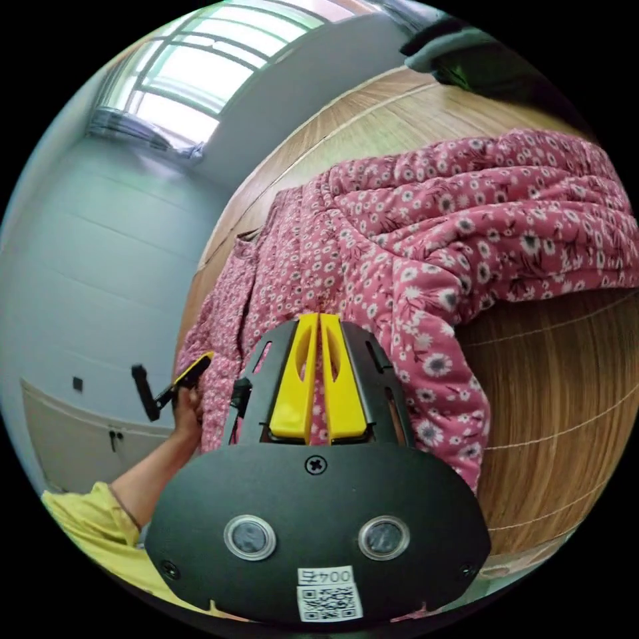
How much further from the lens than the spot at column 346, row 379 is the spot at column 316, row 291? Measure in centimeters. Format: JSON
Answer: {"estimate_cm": 8.8}
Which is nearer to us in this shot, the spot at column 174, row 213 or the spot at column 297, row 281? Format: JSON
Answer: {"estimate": "spot at column 297, row 281"}
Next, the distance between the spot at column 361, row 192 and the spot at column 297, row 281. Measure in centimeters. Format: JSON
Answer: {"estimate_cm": 11.3}
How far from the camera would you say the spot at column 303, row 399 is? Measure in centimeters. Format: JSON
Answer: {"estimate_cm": 7.1}
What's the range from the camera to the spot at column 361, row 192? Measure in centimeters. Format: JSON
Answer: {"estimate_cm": 15.4}
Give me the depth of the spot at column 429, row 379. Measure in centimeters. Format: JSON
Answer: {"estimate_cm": 6.7}
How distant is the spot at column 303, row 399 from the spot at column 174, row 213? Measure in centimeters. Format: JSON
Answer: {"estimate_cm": 212.1}
